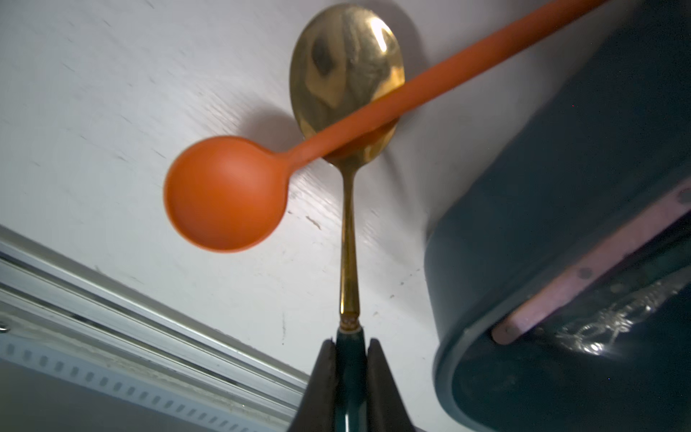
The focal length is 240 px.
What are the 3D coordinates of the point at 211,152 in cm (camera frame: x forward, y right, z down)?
(9.3, -5.1, -2.3)

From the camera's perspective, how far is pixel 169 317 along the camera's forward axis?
0.17 m

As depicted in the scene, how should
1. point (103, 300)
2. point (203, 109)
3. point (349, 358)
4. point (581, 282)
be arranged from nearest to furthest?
1. point (349, 358)
2. point (203, 109)
3. point (581, 282)
4. point (103, 300)

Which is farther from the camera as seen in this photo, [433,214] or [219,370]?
[219,370]

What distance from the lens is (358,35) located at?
8.2 centimetres

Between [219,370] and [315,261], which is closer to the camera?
[315,261]

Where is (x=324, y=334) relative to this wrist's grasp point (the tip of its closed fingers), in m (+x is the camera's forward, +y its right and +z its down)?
(0.083, -0.016, 0.031)

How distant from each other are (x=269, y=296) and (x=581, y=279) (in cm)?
17.5

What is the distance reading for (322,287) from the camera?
0.15 metres

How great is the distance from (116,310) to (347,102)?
0.20m

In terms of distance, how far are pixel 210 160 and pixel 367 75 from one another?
0.07 metres

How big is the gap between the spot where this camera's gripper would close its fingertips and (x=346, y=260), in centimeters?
3.6

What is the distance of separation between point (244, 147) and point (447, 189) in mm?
94

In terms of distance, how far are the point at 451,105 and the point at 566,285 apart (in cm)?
10.6

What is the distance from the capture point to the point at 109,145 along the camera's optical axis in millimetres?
111

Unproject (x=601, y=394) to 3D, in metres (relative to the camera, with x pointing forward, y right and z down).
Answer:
(0.138, 0.147, 0.096)

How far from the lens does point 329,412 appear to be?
63 mm

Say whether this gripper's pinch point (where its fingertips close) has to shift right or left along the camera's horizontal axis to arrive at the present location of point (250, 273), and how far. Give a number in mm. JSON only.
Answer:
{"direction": "left", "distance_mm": 59}

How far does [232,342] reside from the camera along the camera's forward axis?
18.2cm

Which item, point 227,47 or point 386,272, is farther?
point 386,272

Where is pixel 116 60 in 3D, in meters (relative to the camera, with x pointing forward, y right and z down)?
(0.094, -0.089, -0.056)

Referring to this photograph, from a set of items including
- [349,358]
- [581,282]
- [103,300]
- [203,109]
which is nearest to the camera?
[349,358]

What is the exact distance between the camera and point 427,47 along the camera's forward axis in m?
0.09

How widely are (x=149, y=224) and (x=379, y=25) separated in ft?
0.47

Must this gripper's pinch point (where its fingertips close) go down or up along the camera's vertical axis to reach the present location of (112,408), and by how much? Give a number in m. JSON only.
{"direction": "down", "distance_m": 0.115}

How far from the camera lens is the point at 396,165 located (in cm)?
11.4

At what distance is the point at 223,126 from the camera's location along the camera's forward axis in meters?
0.11
